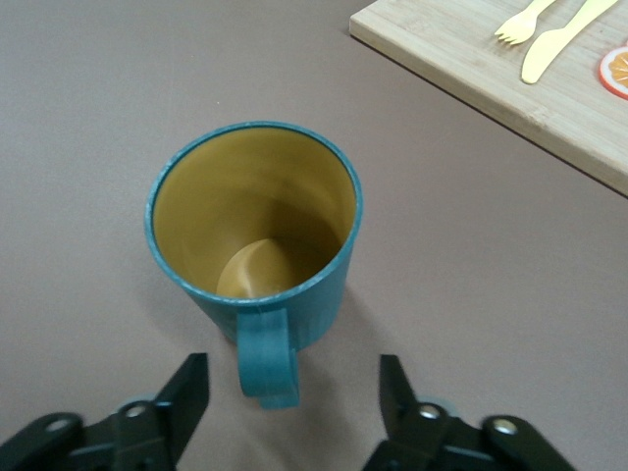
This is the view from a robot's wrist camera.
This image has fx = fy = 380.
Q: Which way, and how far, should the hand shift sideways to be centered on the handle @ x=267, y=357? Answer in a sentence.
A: I need to move sideways to line up with the handle @ x=267, y=357, and the move is 0.006 m left.
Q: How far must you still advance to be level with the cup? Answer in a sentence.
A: Moving straight along its axis, the tool tip reaches the level of the cup after 0.064 m.
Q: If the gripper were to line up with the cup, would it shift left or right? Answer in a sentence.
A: Compared with the jaws, the cup is off to the left.
